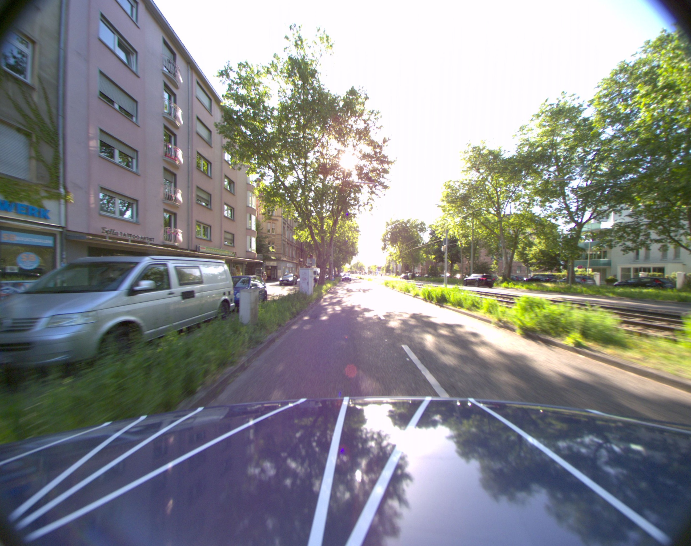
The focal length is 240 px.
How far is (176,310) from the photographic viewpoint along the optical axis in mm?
5452

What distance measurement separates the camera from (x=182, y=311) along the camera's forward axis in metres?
5.62

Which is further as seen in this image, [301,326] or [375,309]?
[375,309]

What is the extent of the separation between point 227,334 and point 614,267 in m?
53.5

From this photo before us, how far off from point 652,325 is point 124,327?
14134 millimetres

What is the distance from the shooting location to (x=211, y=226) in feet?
71.2

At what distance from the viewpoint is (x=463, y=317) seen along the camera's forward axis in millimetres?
8477

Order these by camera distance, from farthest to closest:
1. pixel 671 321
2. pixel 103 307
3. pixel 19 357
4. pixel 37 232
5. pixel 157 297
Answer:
pixel 37 232, pixel 671 321, pixel 157 297, pixel 103 307, pixel 19 357

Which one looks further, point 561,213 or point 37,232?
point 561,213

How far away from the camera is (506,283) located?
2879 cm

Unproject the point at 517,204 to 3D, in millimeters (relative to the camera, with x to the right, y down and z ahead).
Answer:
(23453, -9799, 33424)

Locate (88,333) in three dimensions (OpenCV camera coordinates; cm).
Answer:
(-385, 86, 362)

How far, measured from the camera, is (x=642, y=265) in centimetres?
3183

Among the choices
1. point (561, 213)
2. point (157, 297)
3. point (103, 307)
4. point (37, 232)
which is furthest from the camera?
point (561, 213)

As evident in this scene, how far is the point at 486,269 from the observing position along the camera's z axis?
4268cm

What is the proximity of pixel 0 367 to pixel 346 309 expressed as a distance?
30.9ft

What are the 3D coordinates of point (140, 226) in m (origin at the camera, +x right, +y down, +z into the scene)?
(-12.02, -2.84, 14.11)

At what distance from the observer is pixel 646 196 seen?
15173mm

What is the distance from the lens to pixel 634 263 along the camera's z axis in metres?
32.6

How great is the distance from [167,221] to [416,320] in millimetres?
19129

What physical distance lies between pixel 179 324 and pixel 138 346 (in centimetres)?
186

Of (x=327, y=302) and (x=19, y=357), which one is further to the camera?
(x=327, y=302)

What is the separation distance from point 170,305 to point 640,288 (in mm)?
32157
